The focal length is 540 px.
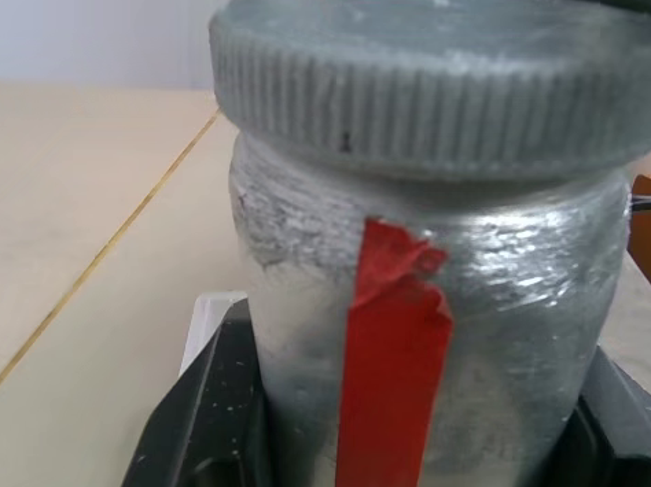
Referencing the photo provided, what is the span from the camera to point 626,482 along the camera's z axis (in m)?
0.06

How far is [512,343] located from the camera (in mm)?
55

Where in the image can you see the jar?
[433,354]

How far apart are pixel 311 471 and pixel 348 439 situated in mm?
12

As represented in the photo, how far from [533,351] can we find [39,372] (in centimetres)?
27.7

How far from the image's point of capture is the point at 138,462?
0.194ft

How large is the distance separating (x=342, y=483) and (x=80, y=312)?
0.29 meters

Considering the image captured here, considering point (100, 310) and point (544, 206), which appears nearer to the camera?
point (544, 206)

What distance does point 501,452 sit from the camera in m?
0.06

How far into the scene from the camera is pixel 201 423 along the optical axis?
0.202ft

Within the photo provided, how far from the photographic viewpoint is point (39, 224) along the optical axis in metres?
0.39

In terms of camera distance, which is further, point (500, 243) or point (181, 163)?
point (181, 163)

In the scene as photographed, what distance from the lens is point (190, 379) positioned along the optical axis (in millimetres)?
68

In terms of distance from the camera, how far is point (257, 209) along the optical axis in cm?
5.9

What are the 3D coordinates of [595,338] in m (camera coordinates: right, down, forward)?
(0.031, 0.011, 0.061)

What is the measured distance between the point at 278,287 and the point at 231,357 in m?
0.02

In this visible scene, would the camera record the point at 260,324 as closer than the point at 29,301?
Yes

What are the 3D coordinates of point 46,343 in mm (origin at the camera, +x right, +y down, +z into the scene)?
(-149, 54, 288)
